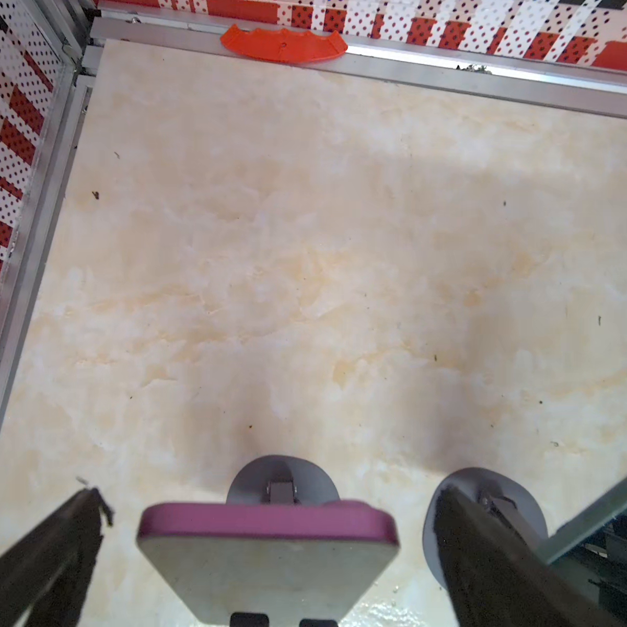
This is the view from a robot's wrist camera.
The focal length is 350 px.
Along the gripper's pointing direction, the round matte grey stand at [276, 477] lies ahead of the fingertips by 12 centimeters.
